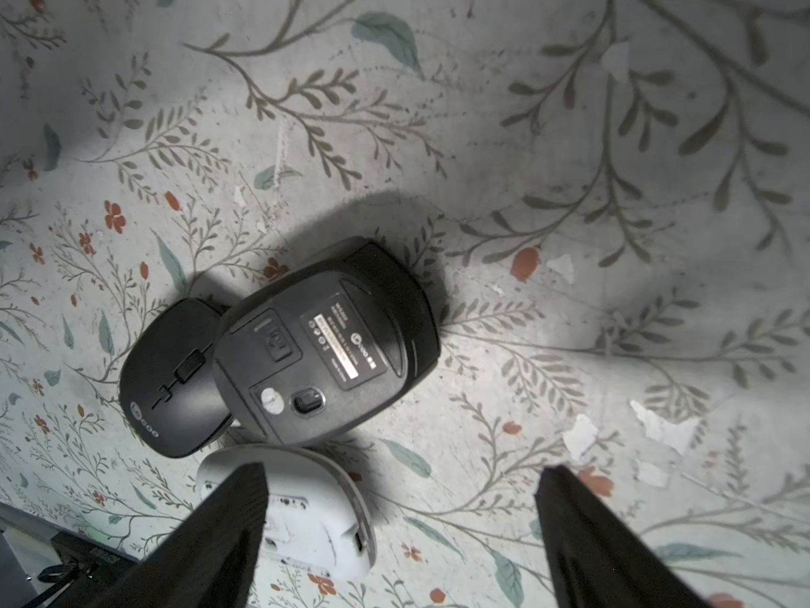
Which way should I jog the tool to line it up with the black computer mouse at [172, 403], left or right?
left
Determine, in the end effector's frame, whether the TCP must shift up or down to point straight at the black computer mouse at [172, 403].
down
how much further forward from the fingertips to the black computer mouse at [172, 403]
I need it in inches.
2.6 inches
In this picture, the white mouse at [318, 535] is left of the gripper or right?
left
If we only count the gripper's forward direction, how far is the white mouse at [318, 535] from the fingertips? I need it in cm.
3.3 centimetres
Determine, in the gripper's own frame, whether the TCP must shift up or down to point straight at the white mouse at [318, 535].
down
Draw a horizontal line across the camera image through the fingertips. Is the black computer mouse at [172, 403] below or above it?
above
